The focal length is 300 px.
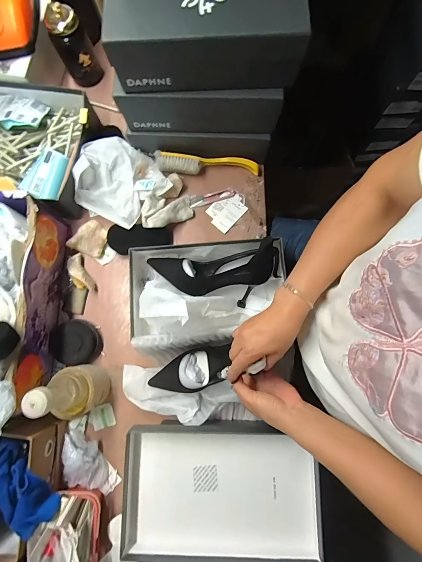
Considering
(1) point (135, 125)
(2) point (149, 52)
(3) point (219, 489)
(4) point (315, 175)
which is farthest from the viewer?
(4) point (315, 175)

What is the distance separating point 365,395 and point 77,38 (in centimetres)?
84.3

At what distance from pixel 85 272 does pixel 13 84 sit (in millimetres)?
432

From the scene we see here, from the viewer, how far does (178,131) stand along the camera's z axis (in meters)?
0.598

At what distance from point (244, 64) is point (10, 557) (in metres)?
0.866

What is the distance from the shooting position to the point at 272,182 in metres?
1.122

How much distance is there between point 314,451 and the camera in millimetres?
400

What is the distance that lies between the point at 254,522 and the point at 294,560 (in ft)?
0.234

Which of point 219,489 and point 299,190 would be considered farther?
point 299,190

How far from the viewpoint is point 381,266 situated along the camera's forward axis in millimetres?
282

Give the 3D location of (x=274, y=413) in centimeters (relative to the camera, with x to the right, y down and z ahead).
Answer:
(9.2, 19.2, 42.9)

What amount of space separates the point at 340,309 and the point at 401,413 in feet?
0.473

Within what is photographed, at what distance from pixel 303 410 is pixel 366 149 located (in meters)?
0.968

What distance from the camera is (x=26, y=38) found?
601 millimetres

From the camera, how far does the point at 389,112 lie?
83.1 centimetres

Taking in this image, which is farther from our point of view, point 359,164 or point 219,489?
point 359,164

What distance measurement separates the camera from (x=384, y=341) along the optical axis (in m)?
0.281

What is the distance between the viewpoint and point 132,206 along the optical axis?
63.7cm

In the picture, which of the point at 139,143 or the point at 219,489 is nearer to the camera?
the point at 219,489

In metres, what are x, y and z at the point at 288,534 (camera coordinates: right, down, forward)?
(0.122, 0.399, 0.465)

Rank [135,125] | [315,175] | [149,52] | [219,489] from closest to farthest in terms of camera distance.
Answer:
[149,52]
[219,489]
[135,125]
[315,175]

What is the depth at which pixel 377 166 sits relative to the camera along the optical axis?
1.210 ft

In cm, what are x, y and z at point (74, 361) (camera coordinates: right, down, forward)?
(-27.3, 16.0, 59.2)
